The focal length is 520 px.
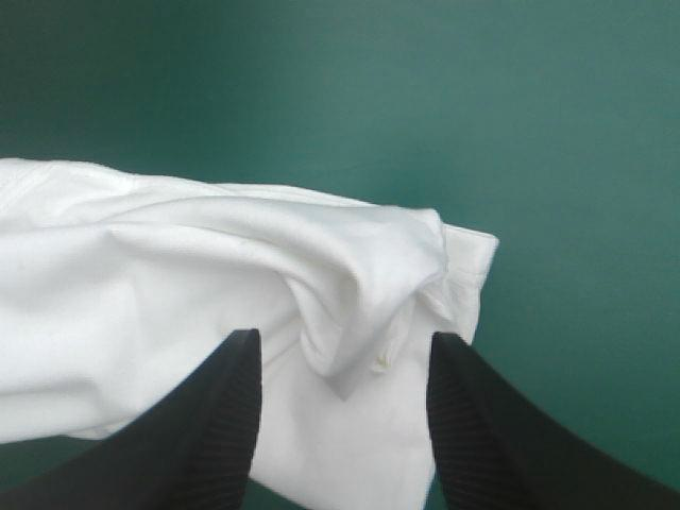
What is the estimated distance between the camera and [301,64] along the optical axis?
22.2cm

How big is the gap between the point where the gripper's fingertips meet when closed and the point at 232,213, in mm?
89

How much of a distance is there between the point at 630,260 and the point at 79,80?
9.68 inches

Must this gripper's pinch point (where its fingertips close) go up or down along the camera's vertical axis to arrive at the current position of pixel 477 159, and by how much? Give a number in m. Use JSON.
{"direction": "up", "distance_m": 0.061}

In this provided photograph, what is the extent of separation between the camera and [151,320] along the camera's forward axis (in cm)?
21.6

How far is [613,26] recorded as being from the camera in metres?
0.204

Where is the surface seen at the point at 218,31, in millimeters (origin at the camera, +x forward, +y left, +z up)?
(227, 52, 85)

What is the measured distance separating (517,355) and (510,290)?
0.089 feet

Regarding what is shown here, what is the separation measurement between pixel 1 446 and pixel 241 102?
7.80 inches

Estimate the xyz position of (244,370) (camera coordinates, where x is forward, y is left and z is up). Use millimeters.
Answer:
(102, 18, -27)

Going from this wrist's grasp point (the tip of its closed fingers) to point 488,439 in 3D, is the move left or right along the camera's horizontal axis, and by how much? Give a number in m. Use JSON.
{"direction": "right", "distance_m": 0.021}

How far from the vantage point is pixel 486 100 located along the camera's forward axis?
0.698 ft

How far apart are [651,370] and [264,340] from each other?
0.155 m

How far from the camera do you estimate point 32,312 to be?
20.8 centimetres

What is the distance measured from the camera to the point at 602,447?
0.216m

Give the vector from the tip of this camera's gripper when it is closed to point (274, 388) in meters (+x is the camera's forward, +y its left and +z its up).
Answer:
(0.086, 0.027, -0.031)

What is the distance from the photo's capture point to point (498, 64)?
211mm

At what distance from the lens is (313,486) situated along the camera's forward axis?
0.201 m

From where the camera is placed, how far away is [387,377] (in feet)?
0.644

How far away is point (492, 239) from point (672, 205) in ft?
0.226

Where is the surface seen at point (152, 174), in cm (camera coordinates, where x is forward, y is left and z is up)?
(23.4, 8.3, 2.4)

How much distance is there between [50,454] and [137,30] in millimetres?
197
